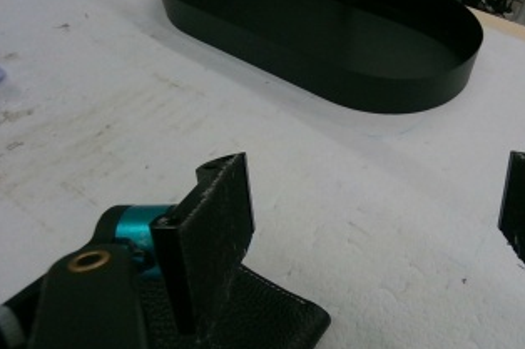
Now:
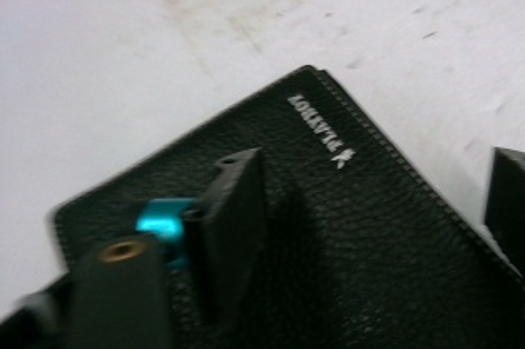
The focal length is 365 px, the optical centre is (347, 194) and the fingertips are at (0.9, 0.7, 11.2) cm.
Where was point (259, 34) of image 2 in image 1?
[92, 191]
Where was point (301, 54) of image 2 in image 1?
[131, 199]
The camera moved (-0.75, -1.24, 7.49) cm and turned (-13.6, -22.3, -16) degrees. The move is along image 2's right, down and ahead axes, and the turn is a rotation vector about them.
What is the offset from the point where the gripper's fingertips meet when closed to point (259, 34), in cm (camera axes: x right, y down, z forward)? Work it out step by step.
Match in image 1: (92, 191)
Lens distortion: small
With the camera's turn undone = (92, 191) rotated by (13.6, 22.3, 16) degrees = (278, 66)
Parallax in y = 66 - 34 = 32 px
Pixels from centre = 66 - 194 = -128 px
Depth = (focal length * move down - pixels from centre * move ahead) / parallax = (365 * (-1.24) - (-128) * 7.49) / 32 = (-452.6 - (-958.72)) / 32 = 506.12 / 32 = 15.8 cm
Right of the camera = (x - centre x) * depth / focal length = (259 - 347) * 15.8 / 365 = -3.8 cm
Down from the camera = (y - centre y) * depth / focal length = (34 - 194) * 15.8 / 365 = -6.9 cm
From the fingertips = (right, down, depth) - fingertips = (-3.8, -6.9, 15.8) - (0.9, 0.7, 11.2) = (-4.7, -7.6, 4.6) cm
Would closing now pinch that exact spot? no
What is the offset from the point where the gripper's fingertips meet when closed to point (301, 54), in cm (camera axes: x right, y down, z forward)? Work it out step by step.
Match in image 1: (131, 199)
Lens distortion: small
With the camera's turn undone = (131, 199) rotated by (13.6, 22.3, 16) degrees = (306, 80)
Parallax in y = 80 - 54 = 26 px
Pixels from centre = 80 - 194 = -114 px
Depth = (focal length * move down - pixels from centre * move ahead) / parallax = (365 * (-1.24) - (-114) * 7.49) / 26 = (-452.6 - (-853.86)) / 26 = 401.26 / 26 = 15.4 cm
Right of the camera = (x - centre x) * depth / focal length = (301 - 347) * 15.4 / 365 = -1.9 cm
Down from the camera = (y - centre y) * depth / focal length = (54 - 194) * 15.4 / 365 = -5.9 cm
From the fingertips = (right, down, depth) - fingertips = (-1.9, -5.9, 15.4) - (0.9, 0.7, 11.2) = (-2.8, -6.6, 4.2) cm
Would closing now pinch that exact spot? no
